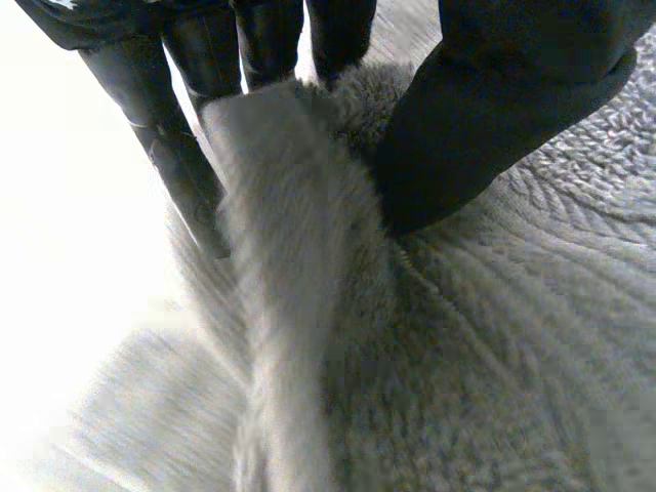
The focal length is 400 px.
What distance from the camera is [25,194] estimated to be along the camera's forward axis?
395 mm

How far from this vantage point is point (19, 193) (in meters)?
0.400

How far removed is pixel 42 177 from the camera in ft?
1.322

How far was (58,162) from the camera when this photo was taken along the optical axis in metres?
0.411
